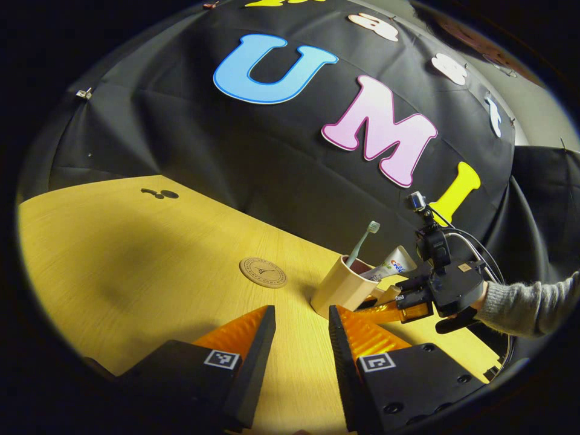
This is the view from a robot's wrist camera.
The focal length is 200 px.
Prompt: How far back from the lens is pixel (314, 145)?
Response: approximately 50.5 cm

Prompt: How far back from the lens is the coaster located at (263, 272)?
Response: approximately 32.4 cm

Prompt: How far back from the lens is the cup located at (341, 287)?
Response: approximately 25.9 cm

